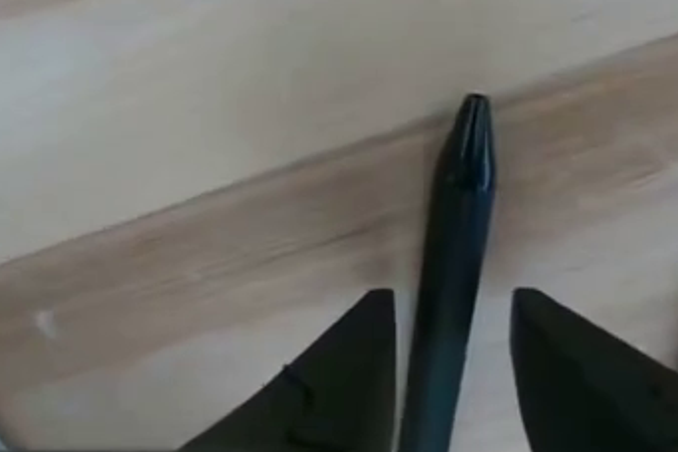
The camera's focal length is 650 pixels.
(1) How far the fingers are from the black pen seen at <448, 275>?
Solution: Around 0.8cm.
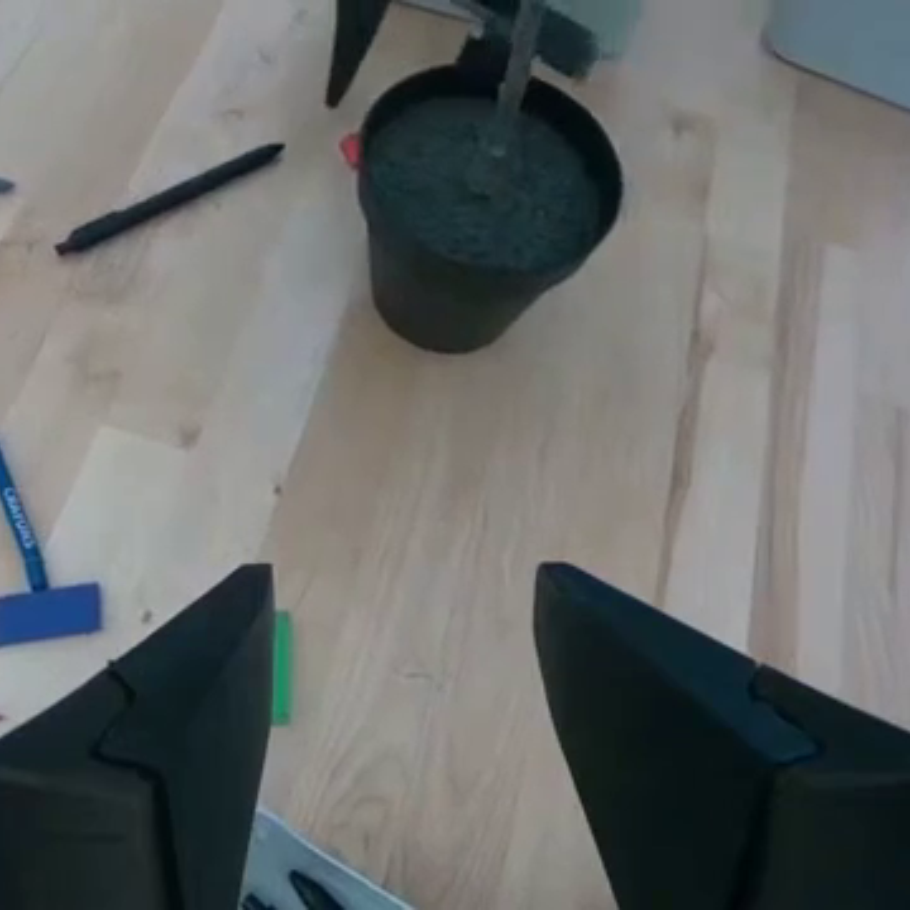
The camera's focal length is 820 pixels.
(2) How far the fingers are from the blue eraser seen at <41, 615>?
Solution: Around 29.1cm.
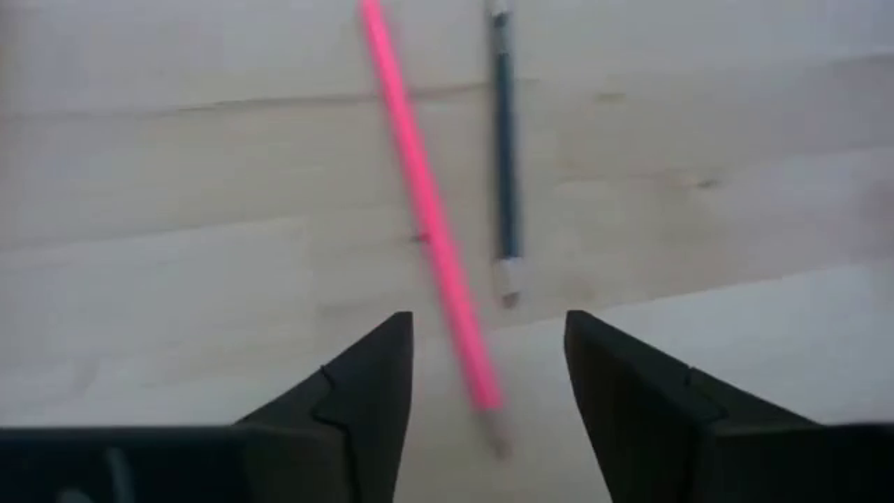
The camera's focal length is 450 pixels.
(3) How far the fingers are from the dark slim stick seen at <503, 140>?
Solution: Around 9.2cm.
